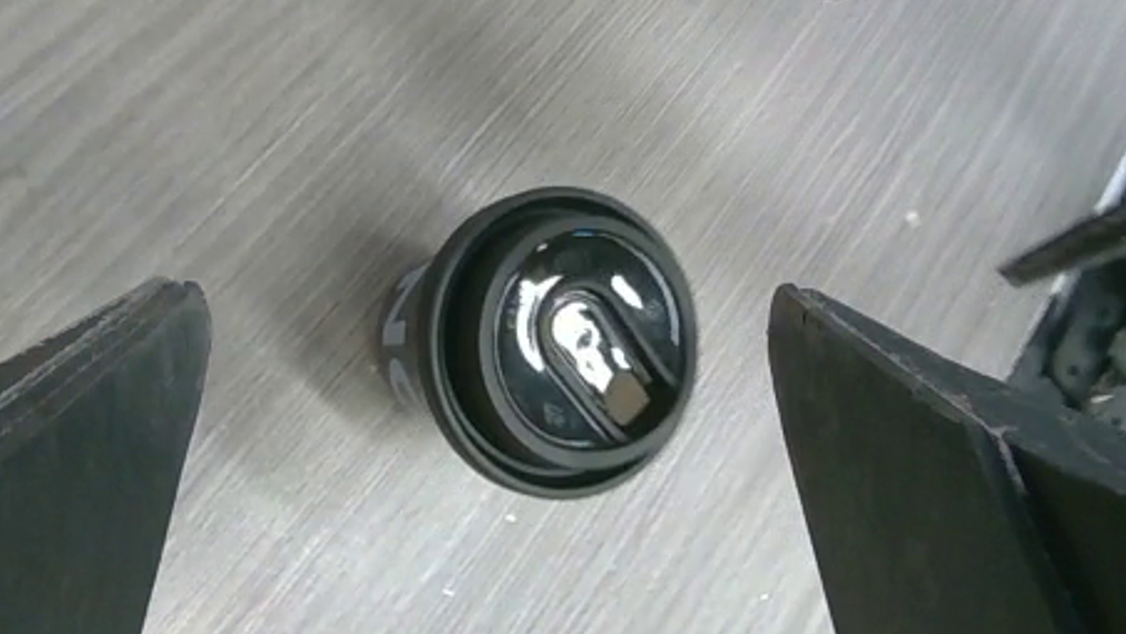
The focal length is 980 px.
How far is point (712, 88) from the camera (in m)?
0.439
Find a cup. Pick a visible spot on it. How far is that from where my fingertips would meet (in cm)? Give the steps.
Where the fingertips would meet: pixel (484, 301), depth ≈ 14.9 cm
Cup: pixel (540, 336), depth ≈ 26.7 cm
Ahead = object depth - fingertip depth = 26.7 - 14.9 = 11.8 cm
Right of the fingertips ≈ 1.3 cm
Down from the fingertips ≈ 2.4 cm
Distance = sqrt(ahead^2 + right^2 + down^2) = sqrt(11.8^2 + 1.3^2 + 2.4^2) = 12.1 cm
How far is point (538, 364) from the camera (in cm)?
26.6
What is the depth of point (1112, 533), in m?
0.067
